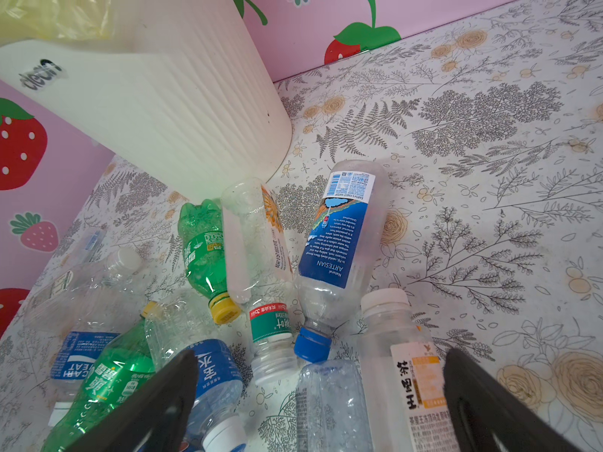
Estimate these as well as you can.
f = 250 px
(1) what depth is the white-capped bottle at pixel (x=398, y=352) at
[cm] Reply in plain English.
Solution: The white-capped bottle at pixel (x=398, y=352) lies at roughly 17.1 centimetres from the camera.
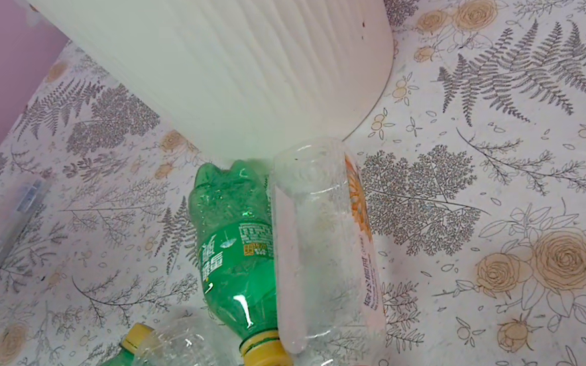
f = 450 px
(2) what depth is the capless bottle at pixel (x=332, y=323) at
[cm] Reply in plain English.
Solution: The capless bottle at pixel (x=332, y=323) lies at roughly 24.7 centimetres from the camera.
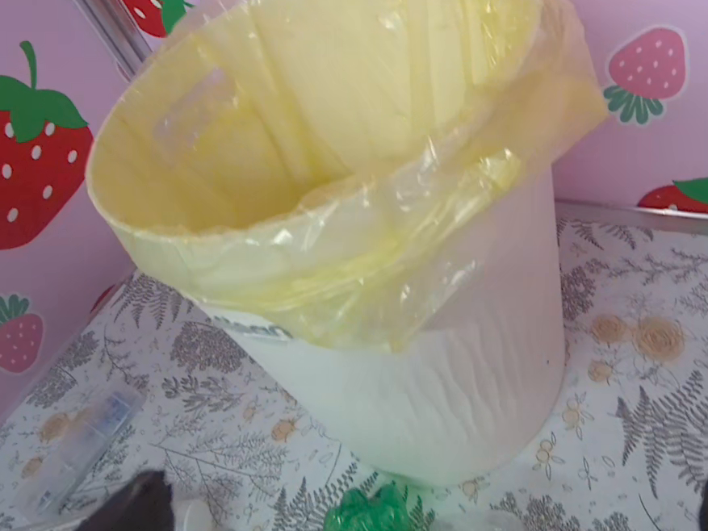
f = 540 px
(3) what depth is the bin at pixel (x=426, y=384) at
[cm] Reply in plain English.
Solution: The bin at pixel (x=426, y=384) lies at roughly 32.0 centimetres from the camera.
